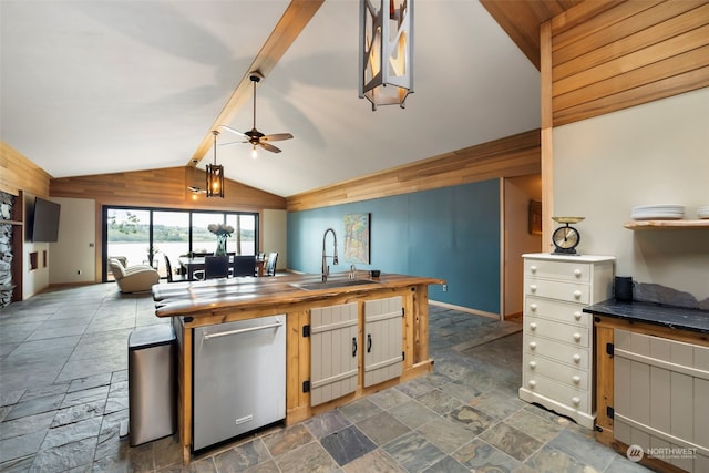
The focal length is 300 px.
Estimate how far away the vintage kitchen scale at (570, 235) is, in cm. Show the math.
Endpoints: (567, 216), (567, 254)
Actual size ≈ 29.8 cm
Size in pixels = 254 − 216 = 38 px
Depth = focal length × actual size / size in pixels = 300 × 29.8 / 38 = 235.3 cm
